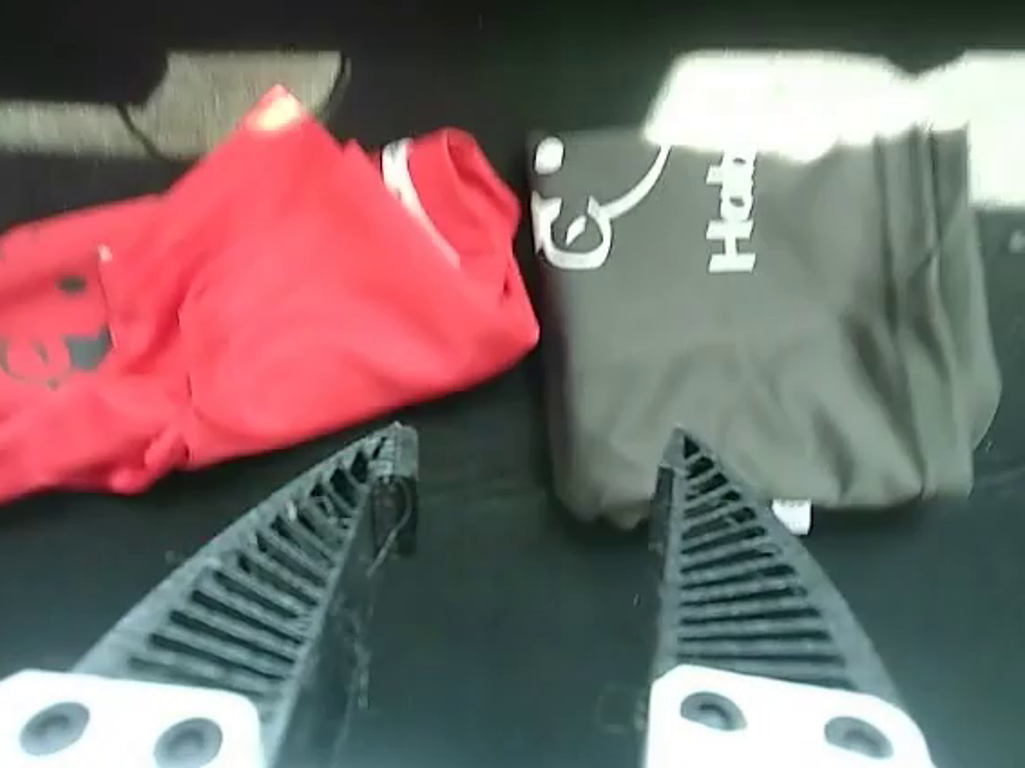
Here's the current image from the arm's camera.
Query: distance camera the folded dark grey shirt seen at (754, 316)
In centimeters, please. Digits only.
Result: 32.7
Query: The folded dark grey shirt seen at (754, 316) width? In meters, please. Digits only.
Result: 0.173
